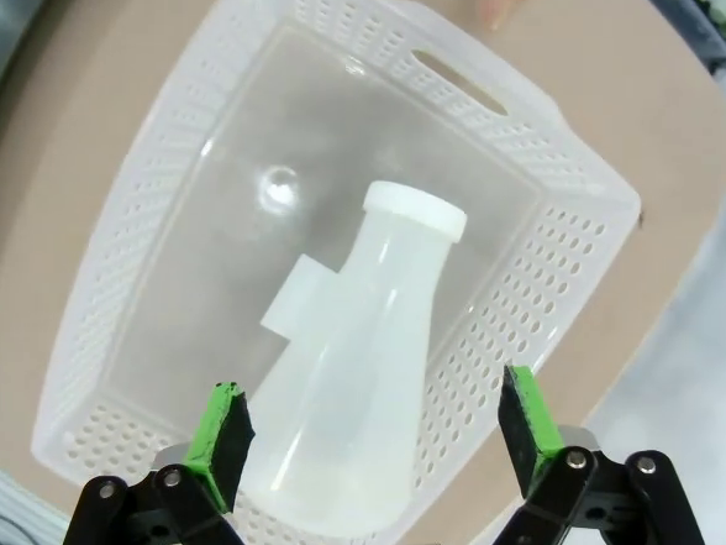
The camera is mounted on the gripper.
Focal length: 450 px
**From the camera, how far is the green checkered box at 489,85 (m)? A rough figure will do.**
Not in view.

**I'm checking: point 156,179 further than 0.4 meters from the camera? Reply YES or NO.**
NO.

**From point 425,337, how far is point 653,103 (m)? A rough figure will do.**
Around 0.23 meters.

